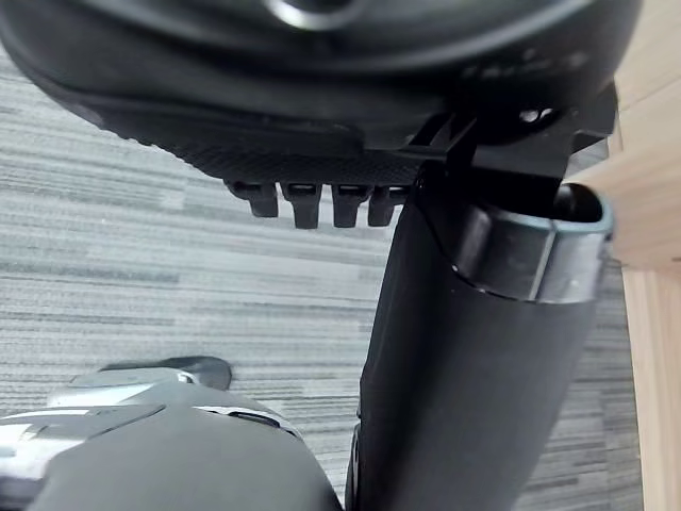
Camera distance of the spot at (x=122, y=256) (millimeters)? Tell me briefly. The z-distance from the camera to the spot at (x=122, y=256) is 519 millimeters.
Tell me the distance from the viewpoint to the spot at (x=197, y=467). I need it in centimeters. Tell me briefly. The estimated depth of the spot at (x=197, y=467) from the camera is 7.9 centimeters.
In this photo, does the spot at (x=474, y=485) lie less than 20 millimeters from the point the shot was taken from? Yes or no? No
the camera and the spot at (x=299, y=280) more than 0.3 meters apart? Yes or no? Yes
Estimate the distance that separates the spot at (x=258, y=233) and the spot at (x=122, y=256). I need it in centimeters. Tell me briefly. The spot at (x=258, y=233) and the spot at (x=122, y=256) are 21.7 centimeters apart.
